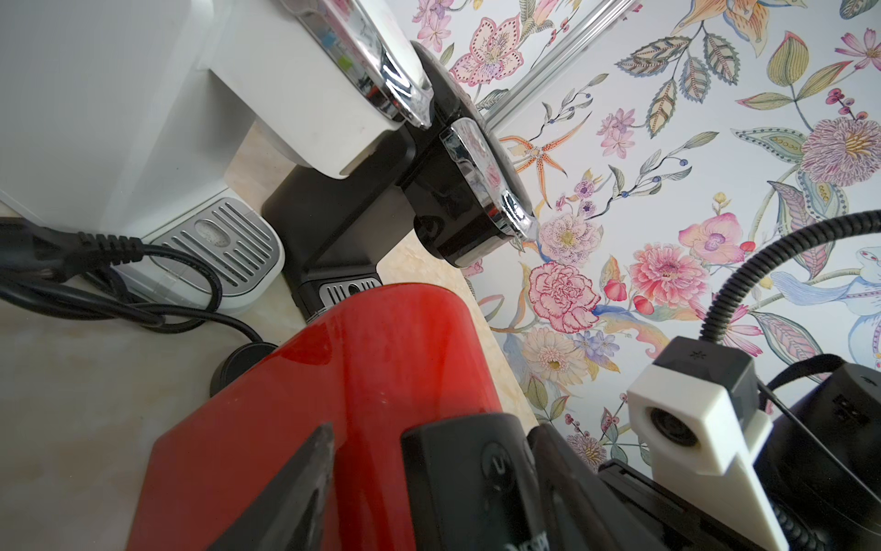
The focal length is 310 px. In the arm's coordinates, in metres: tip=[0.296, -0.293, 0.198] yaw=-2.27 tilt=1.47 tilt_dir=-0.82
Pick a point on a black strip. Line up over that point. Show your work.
Black strip: at (457, 476)
Spot straight below the gripper: (437, 443)
Offset right in the picture ≈ 0.000 m
Offset up in the picture ≈ -0.011 m
Picture right, in the arm's axes = (cos(yaw), sin(yaw)) = (cos(-2.27), sin(-2.27)) = (-0.644, -0.765)
Picture up, in the arm's axes = (-sin(yaw), cos(yaw)) = (0.765, -0.644)
Move = offset right · picture right + offset up · picture up = 0.000 · (-0.644, -0.765) + (-0.011) · (0.765, -0.644) = (-0.008, 0.007) m
New position = tip + move = (0.296, -0.293) + (-0.008, 0.007) = (0.288, -0.286) m
Distance to move = √((-0.008)² + 0.007²) = 0.011 m
Lined up before moving (within 0.02 m)? 0.011 < 0.02, so yes
